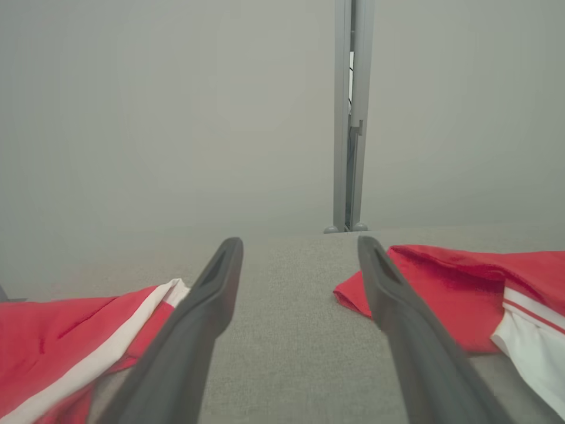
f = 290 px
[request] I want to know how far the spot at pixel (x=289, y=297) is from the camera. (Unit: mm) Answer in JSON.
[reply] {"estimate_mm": 307}
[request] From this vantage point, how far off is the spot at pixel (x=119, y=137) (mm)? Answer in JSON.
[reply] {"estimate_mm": 673}
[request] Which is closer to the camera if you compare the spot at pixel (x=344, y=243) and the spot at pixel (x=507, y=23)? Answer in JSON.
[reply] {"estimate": "spot at pixel (x=344, y=243)"}
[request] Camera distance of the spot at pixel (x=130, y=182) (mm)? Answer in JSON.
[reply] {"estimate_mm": 718}
